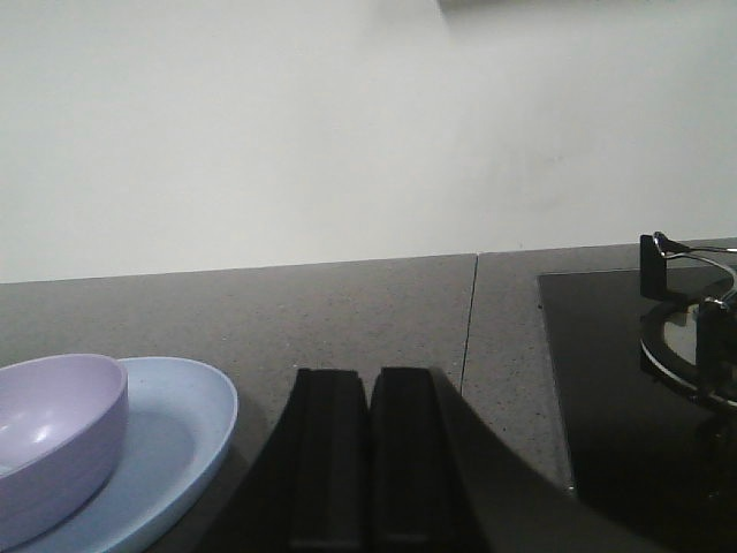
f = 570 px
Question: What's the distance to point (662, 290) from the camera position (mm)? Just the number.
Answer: 435

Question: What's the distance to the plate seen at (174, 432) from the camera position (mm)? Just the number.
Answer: 365

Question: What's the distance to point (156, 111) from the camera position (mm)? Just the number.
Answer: 707

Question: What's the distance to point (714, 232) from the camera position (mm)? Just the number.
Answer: 609

